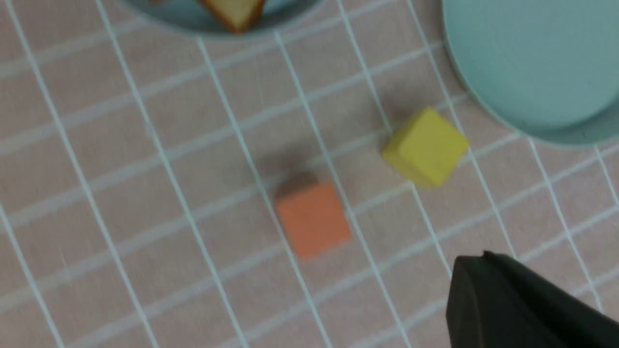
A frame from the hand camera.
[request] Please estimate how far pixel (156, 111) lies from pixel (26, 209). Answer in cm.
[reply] 9.7 cm
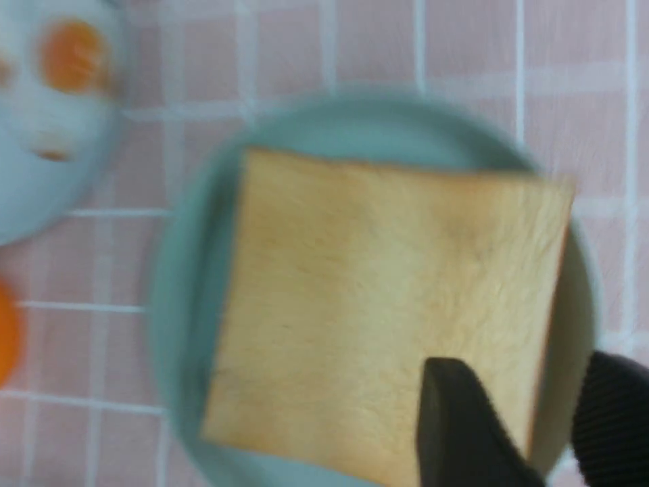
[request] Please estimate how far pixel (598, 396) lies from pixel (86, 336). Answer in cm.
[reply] 28.0 cm
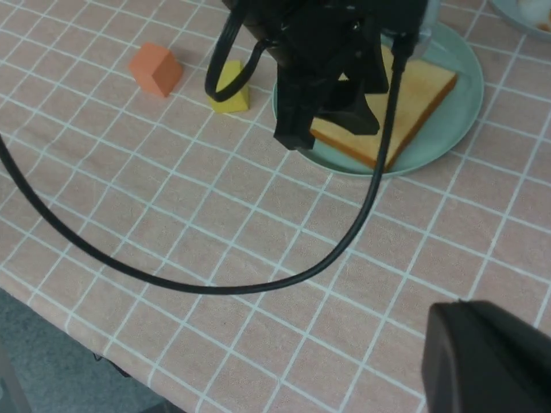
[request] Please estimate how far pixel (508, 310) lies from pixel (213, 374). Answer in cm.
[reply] 22.9 cm
